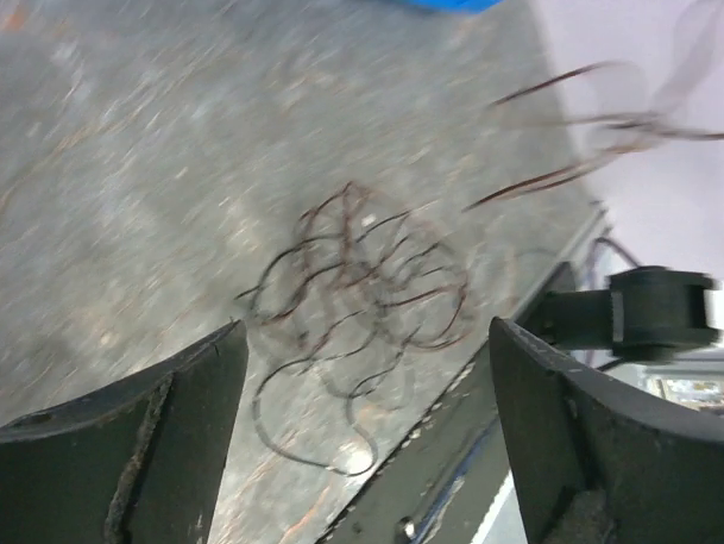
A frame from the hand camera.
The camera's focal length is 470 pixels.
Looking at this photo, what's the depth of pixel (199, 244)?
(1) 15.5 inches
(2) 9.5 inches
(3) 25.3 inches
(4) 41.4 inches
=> 2
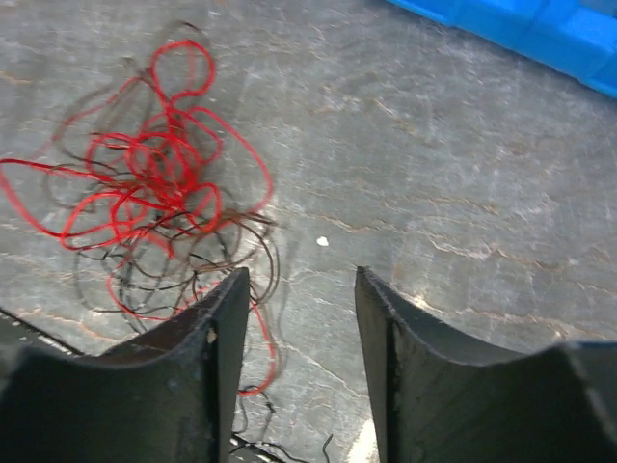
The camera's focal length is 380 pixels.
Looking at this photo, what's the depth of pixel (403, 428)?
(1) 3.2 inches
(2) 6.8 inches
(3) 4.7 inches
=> 1
